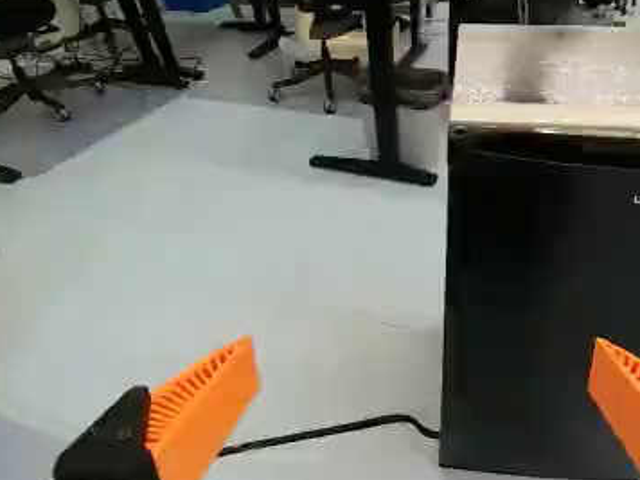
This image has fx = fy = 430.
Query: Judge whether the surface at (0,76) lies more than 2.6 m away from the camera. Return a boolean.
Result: True
